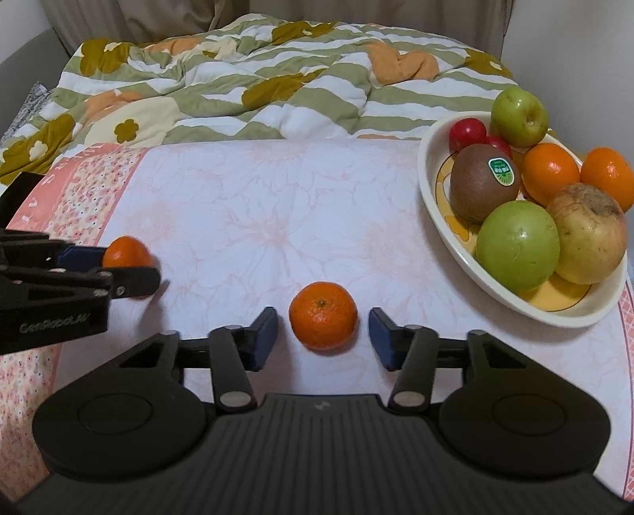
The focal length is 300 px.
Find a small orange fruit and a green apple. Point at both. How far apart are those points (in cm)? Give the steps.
Small orange fruit: pixel (322, 313), depth ≈ 12.8 cm
Green apple: pixel (518, 115), depth ≈ 18.1 cm
Difference across the image ≈ 20.6 cm
Depth difference = 18.1 - 12.8 = 5.3 cm
Straight-line distance = √(difference across the image² + depth difference²) = √(20.6² + 5.3²) = 21.3 cm
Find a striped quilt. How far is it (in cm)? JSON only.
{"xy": [258, 77], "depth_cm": 64.7}
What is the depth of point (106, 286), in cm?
12.1
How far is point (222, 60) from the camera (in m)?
0.76
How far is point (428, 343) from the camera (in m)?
0.09
